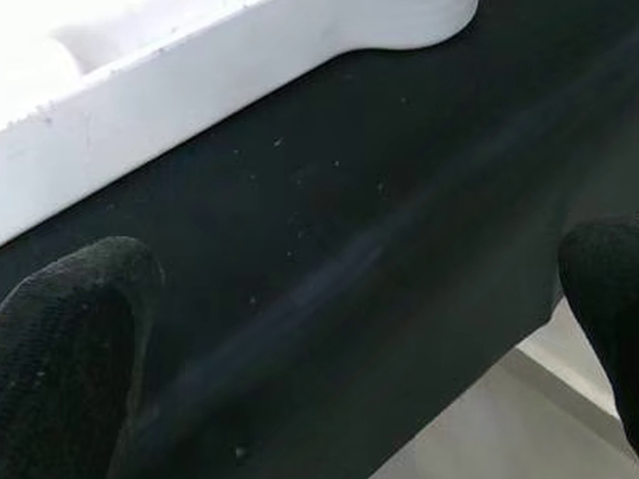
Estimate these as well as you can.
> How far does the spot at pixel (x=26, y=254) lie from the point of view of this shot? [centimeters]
18.8 cm
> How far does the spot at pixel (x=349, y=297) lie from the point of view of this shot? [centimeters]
17.9 cm
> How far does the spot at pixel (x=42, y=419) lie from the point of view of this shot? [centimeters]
6.4 cm
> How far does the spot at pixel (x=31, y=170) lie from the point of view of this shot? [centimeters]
17.8 cm
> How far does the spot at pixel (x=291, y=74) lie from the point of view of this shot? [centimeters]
21.6 cm
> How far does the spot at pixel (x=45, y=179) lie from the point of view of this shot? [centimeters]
18.2 cm
